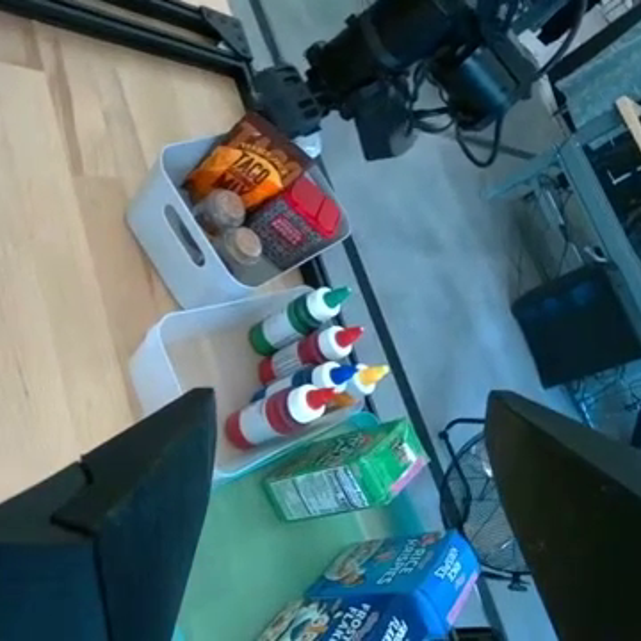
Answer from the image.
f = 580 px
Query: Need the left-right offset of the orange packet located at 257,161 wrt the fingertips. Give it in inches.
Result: left by 2.1 inches
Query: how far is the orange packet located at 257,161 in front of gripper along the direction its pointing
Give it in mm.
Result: 446 millimetres
